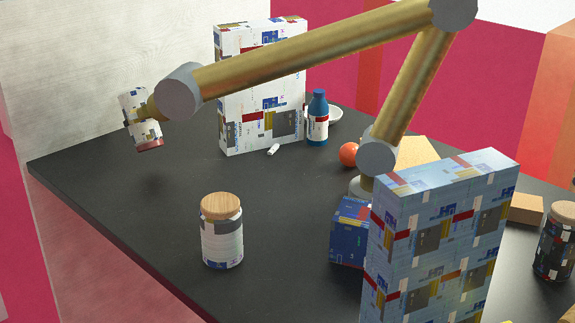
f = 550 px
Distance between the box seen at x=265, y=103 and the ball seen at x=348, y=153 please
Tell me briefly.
23 centimeters
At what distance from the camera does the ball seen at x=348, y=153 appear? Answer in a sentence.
I'd say 126 centimeters.
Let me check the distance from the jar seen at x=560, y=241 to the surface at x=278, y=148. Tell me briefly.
Just about 67 centimeters.
